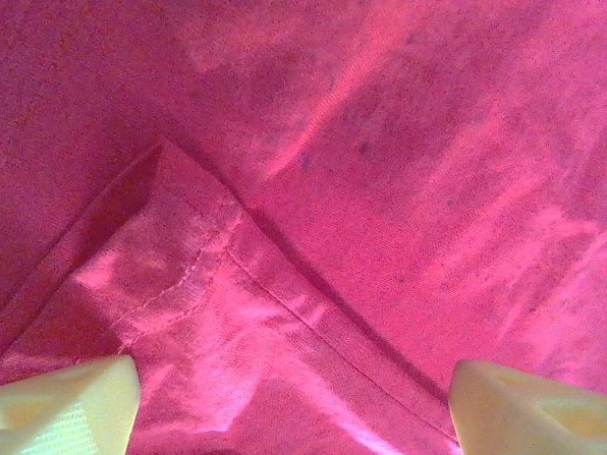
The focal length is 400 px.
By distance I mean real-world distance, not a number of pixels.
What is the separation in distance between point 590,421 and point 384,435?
0.354 ft

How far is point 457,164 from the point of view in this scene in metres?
0.12

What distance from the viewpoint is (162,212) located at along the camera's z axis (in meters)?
0.08

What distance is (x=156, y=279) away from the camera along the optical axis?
8.8cm

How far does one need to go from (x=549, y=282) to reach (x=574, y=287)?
0.075ft

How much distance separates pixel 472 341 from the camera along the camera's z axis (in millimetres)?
164

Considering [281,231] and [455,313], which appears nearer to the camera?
[281,231]

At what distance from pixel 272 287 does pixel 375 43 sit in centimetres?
6.4

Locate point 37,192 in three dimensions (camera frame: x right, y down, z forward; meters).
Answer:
(-0.049, -0.006, 0.072)

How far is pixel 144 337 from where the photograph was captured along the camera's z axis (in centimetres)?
9.5

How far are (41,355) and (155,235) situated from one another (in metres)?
0.04

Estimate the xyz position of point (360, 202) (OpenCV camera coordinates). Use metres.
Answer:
(0.015, -0.007, 0.107)

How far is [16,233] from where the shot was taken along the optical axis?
0.07 metres

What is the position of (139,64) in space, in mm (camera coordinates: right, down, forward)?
(-30, -29, 71)

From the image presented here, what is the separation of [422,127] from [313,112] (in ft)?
0.11

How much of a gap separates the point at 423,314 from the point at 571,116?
8.0 centimetres

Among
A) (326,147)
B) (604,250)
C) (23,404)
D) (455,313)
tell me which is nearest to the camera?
(23,404)

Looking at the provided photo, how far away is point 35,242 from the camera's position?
0.249 feet

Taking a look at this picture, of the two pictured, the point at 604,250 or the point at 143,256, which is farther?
the point at 604,250

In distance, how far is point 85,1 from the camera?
6.4 centimetres

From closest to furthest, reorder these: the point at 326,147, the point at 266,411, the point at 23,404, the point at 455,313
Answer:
the point at 23,404
the point at 326,147
the point at 266,411
the point at 455,313

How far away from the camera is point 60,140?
71mm
